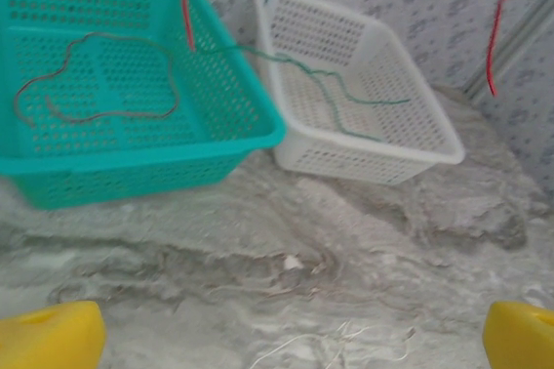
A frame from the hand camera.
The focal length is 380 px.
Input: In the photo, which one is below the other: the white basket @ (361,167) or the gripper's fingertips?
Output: The gripper's fingertips.
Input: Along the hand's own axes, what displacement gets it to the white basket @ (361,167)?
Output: 0.088 metres right / 0.126 metres down / 0.381 metres forward.
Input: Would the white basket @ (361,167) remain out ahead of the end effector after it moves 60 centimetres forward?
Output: Nope.
